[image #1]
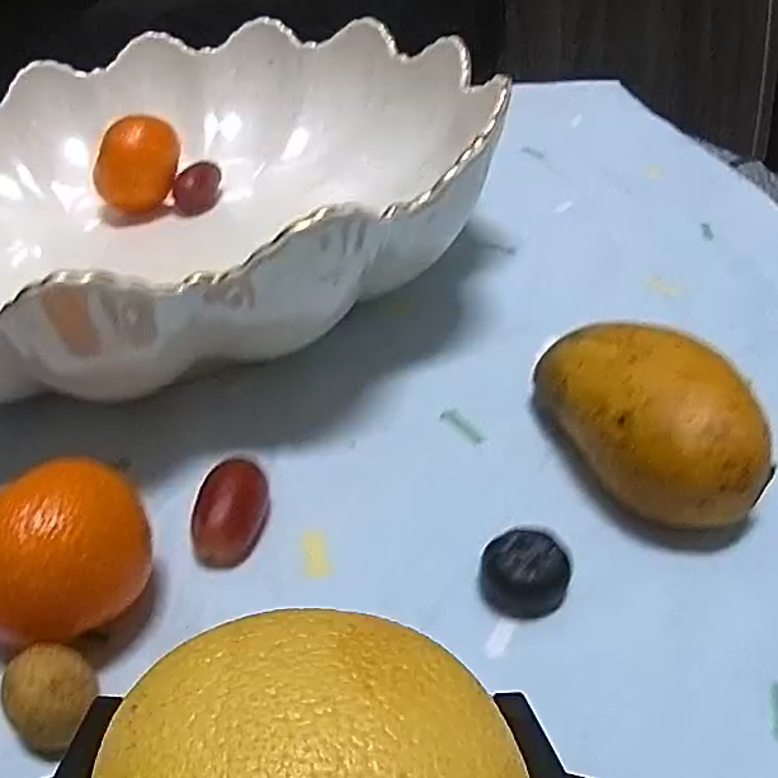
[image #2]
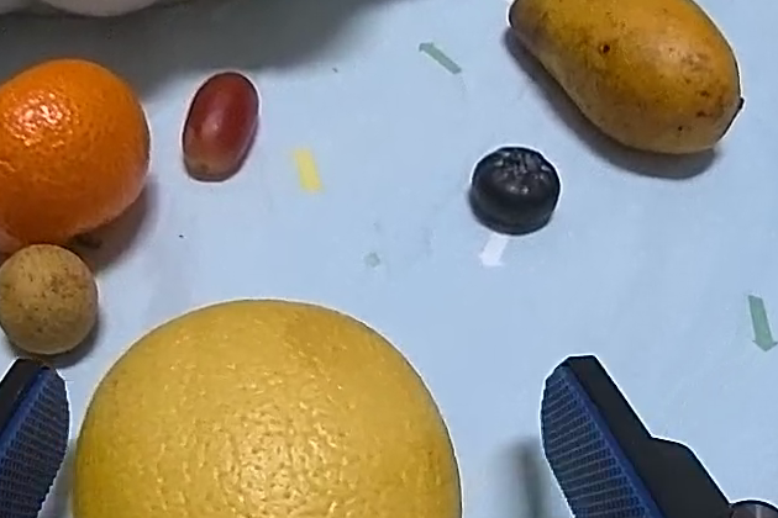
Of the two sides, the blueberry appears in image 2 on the right.
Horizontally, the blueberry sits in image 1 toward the right.
